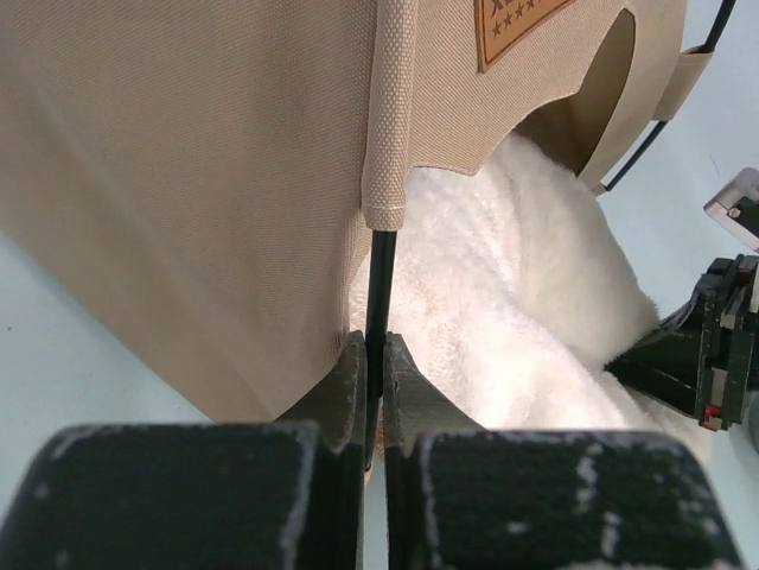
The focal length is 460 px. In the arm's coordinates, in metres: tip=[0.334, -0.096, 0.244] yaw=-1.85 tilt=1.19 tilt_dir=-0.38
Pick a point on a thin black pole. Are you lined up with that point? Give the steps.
Thin black pole: pixel (380, 279)
Going straight down, the gripper lands at: (377, 343)
Offset right in the image ≈ -0.006 m
Offset up in the image ≈ 0.011 m
Image right, in the arm's axes = (cos(yaw), sin(yaw)) = (cos(-1.85), sin(-1.85)) = (-0.276, -0.961)
Image up, in the arm's axes = (-sin(yaw), cos(yaw)) = (0.961, -0.276)
Move = offset right · image right + offset up · image up = -0.006 · (-0.276, -0.961) + 0.011 · (0.961, -0.276) = (0.012, 0.003) m
Goal = tip + move = (0.334, -0.096) + (0.012, 0.003) = (0.346, -0.093) m
Length of the move = √(0.012² + 0.003²) = 0.012 m
Lined up (within 0.02 m)? 0.012 < 0.02, so yes
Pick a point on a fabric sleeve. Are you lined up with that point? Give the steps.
Fabric sleeve: pixel (389, 119)
Going straight down, the gripper lands at: (377, 343)
Offset right in the image ≈ -0.008 m (as if seen from straight overhead; perspective puts the point's pixel right of the landing spot)
Offset up in the image ≈ 0.040 m
Image right, in the arm's axes = (cos(yaw), sin(yaw)) = (cos(-1.85), sin(-1.85)) = (-0.276, -0.961)
Image up, in the arm's axes = (-sin(yaw), cos(yaw)) = (0.961, -0.276)
Move = offset right · image right + offset up · image up = -0.008 · (-0.276, -0.961) + 0.040 · (0.961, -0.276) = (0.041, -0.003) m
Goal = tip + move = (0.334, -0.096) + (0.041, -0.003) = (0.375, -0.099) m
Length of the move = √(0.041² + (-0.003)²) = 0.041 m
Lined up (within 0.02 m)? 0.041 ≥ 0.02, so no
